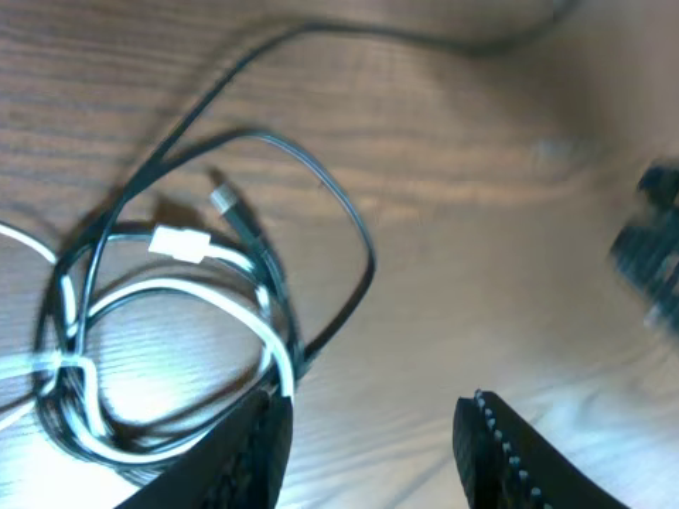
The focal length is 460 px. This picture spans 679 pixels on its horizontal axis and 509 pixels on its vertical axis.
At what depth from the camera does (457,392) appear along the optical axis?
34.4cm

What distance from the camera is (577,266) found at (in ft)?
1.272

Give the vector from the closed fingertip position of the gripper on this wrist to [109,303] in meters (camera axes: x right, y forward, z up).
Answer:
(-0.121, 0.144, 0.009)

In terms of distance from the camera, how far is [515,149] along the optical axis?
1.133 ft

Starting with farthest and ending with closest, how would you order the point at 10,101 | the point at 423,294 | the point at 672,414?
the point at 672,414
the point at 423,294
the point at 10,101

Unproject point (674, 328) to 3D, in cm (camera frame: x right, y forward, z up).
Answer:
(10.4, 13.4, -2.3)

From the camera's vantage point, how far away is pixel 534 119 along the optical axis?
0.350 metres

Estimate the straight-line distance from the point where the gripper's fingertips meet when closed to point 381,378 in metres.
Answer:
0.225

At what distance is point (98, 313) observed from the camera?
0.776ft

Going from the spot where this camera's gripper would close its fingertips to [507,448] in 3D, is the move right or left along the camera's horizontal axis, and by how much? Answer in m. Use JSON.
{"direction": "right", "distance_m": 0.020}

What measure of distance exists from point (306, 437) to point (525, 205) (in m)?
0.237

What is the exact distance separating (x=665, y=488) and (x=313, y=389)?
1.531 ft

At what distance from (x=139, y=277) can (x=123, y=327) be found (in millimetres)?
27

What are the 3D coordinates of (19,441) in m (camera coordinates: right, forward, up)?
(-0.153, 0.231, -0.090)

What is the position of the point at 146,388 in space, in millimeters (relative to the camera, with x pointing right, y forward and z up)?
(-102, 252, -71)

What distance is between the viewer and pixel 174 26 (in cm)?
24.1

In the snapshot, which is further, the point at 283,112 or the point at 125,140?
the point at 283,112

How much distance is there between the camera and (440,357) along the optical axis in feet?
1.093

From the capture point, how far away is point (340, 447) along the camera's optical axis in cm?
30.5

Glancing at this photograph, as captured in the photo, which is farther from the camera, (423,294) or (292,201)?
(423,294)

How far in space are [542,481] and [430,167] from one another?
0.273 meters

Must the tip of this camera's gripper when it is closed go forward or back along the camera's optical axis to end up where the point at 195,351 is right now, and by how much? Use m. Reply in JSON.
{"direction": "forward", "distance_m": 0.166}

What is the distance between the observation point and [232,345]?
0.881 ft

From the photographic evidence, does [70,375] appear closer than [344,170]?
Yes

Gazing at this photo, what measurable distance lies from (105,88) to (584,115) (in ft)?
1.165

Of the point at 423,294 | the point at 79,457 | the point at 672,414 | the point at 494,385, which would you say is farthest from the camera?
the point at 672,414

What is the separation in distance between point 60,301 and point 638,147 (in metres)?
0.469
